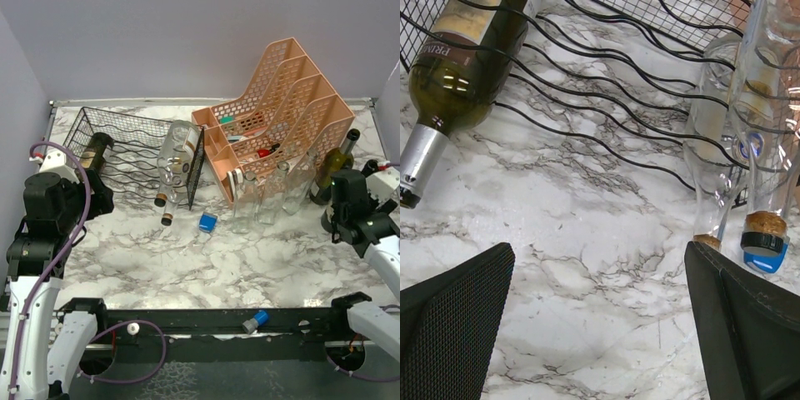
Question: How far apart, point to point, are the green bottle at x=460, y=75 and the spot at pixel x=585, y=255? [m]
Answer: Approximately 0.207 meters

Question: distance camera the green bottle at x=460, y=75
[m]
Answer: Approximately 0.310 meters

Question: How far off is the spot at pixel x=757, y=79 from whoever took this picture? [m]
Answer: Approximately 0.278 meters

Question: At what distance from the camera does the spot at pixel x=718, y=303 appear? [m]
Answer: Approximately 0.105 meters

